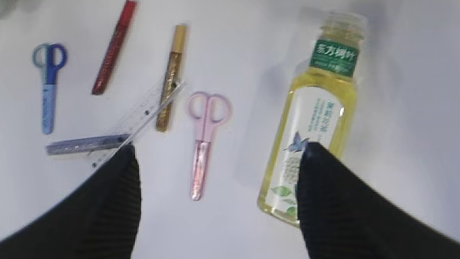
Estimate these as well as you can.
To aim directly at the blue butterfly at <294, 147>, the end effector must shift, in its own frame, down.
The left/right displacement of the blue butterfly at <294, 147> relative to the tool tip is 7 cm right.
